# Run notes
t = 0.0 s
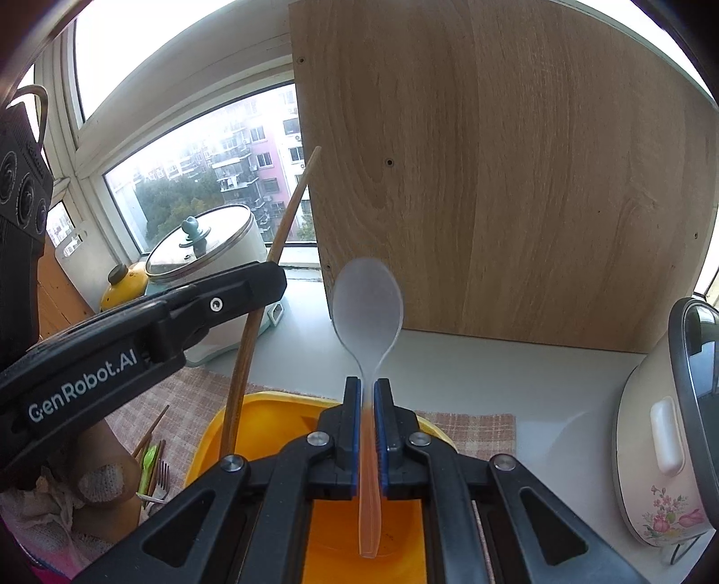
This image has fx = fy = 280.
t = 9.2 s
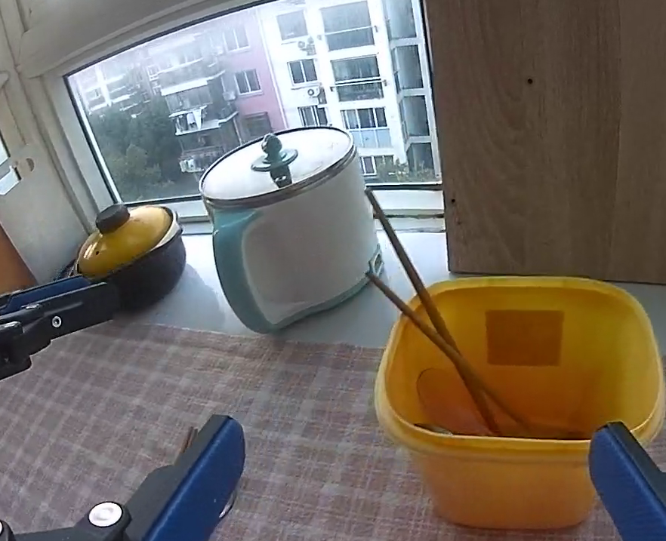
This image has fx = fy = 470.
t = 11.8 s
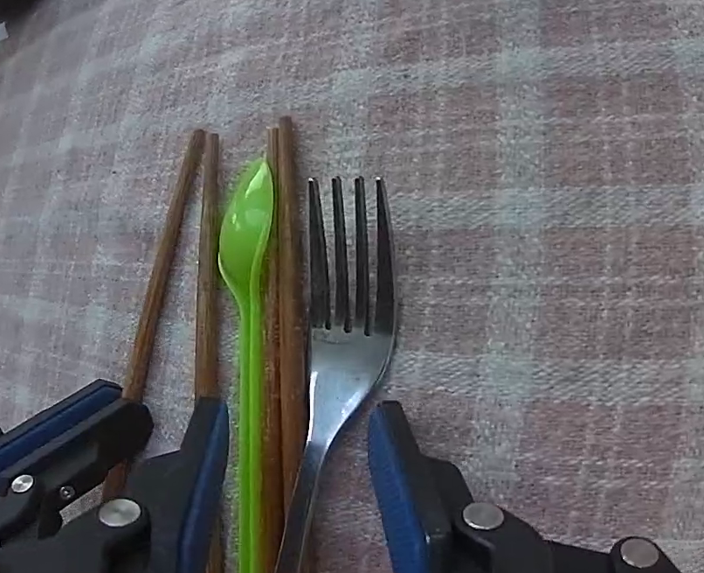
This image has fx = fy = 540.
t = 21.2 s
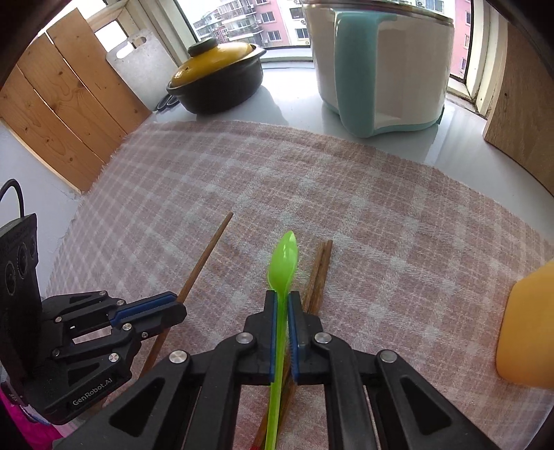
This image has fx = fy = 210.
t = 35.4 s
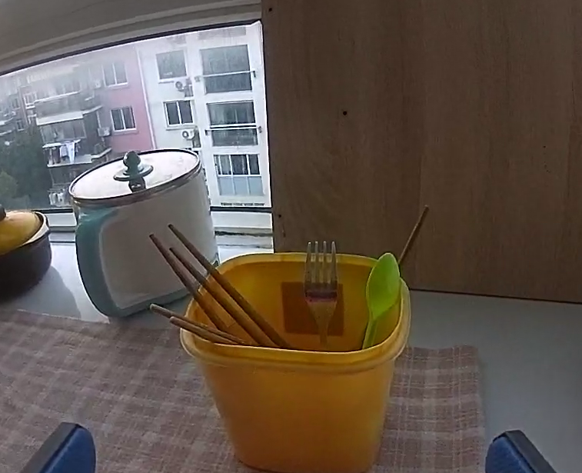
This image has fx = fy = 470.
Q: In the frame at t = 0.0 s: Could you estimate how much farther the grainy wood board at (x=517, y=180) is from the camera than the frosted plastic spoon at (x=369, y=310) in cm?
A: Depth difference is 8.0 cm.
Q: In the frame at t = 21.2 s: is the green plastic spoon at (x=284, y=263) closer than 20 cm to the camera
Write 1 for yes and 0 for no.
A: 1
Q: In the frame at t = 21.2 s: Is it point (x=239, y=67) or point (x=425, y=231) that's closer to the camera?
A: Point (x=425, y=231) is nearer.
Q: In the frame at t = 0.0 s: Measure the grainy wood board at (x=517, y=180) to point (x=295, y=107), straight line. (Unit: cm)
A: Estimated: 30.9 cm.
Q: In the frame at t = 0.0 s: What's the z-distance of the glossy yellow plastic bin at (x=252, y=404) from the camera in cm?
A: 15.3 cm.
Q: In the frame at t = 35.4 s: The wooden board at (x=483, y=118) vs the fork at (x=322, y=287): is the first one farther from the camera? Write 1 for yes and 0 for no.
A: 1
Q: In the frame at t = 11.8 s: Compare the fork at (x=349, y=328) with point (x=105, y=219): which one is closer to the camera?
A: The fork at (x=349, y=328) sits closer.
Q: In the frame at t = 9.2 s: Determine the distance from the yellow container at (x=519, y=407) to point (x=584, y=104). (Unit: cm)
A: Approximately 27.4 cm.
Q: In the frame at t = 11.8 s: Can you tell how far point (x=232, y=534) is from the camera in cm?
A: That's 14.3 cm.
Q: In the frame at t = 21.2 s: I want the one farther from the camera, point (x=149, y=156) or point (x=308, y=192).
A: My answer is point (x=149, y=156).
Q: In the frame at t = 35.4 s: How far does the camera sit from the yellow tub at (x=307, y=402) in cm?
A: It's about 28.3 cm away.
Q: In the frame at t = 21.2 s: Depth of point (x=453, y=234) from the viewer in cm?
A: Roughly 13.6 cm.
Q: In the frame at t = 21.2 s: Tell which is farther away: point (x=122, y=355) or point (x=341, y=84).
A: Point (x=341, y=84).
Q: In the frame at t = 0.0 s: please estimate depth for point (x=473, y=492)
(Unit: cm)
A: Looks like 6.1 cm.
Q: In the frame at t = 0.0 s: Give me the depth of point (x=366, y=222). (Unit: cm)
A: Its depth is about 28.2 cm.
